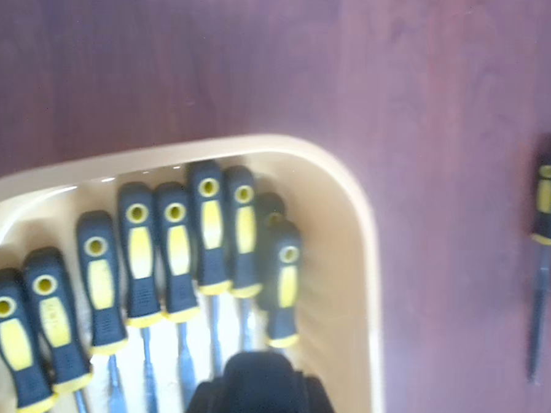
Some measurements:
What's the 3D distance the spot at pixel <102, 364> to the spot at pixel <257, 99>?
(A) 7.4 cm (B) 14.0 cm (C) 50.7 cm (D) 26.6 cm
(B) 14.0 cm
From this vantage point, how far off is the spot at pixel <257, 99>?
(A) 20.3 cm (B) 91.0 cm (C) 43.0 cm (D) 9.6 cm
(A) 20.3 cm
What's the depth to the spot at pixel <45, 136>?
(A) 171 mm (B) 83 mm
(A) 171 mm
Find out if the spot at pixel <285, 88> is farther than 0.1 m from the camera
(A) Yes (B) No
(A) Yes
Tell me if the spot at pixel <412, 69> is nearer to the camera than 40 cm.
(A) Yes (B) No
(A) Yes
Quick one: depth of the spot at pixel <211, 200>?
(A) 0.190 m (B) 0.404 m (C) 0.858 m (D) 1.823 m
(A) 0.190 m
